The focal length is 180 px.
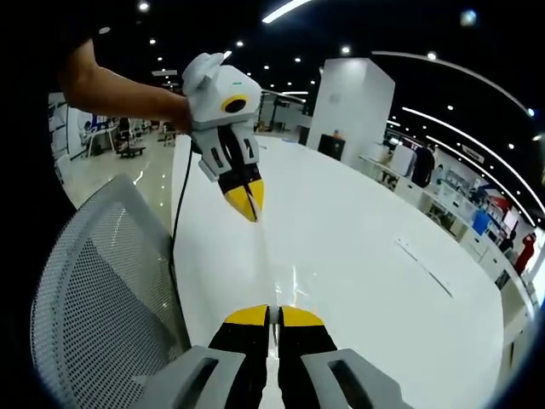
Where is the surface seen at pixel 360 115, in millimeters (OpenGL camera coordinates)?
(1300, 1520, -2101)

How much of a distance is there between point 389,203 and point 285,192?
57.2 cm

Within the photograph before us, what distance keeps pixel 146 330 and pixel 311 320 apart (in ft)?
0.658

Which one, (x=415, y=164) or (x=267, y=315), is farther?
(x=415, y=164)

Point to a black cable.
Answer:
(175,229)

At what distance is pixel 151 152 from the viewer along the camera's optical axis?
3.389 metres

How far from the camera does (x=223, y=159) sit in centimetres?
19.1

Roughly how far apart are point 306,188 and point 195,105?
0.560 metres

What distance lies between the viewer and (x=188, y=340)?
0.179 m

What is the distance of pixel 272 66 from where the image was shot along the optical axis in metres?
3.931

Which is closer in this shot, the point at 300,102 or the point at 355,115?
the point at 355,115

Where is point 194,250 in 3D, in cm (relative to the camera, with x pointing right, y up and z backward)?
(-14.3, -6.0, -30.3)

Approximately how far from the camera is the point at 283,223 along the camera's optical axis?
1.421 feet

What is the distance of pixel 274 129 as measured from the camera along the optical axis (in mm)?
4914

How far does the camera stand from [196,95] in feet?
0.439

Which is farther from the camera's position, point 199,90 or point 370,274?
point 370,274

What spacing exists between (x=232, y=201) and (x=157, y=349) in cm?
20.6

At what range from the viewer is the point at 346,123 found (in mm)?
2311
